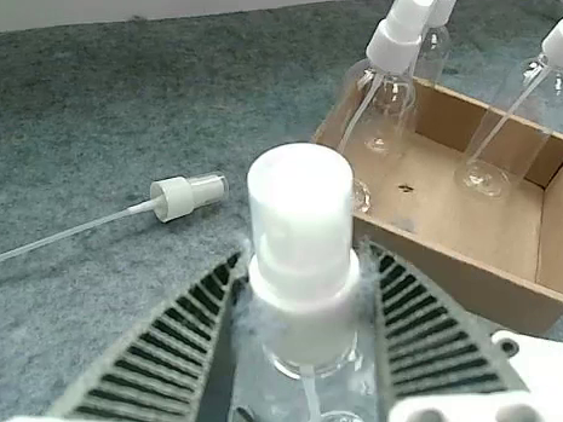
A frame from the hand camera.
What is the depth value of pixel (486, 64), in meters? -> 0.502 meters.
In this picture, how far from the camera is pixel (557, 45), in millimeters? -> 293 millimeters.
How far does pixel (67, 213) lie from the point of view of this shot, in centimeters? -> 30.7 centimeters.
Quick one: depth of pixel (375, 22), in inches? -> 20.5 inches.
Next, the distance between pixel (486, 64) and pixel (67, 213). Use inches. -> 15.4 inches.
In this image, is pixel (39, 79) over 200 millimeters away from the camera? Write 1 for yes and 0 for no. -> 1
